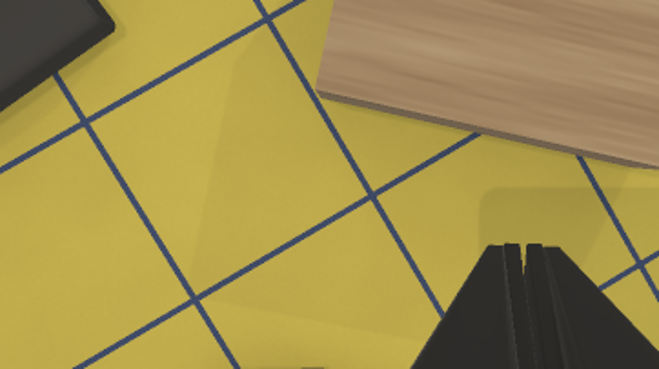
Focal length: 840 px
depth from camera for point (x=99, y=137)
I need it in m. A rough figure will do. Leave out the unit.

0.22

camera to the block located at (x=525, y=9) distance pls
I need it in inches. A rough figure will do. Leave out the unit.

7

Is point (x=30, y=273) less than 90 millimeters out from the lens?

no

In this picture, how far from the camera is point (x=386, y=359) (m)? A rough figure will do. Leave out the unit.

0.22

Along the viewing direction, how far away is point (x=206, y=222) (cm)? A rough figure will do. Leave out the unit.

22

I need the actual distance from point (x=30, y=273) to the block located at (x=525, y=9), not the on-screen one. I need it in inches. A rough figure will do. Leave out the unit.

5

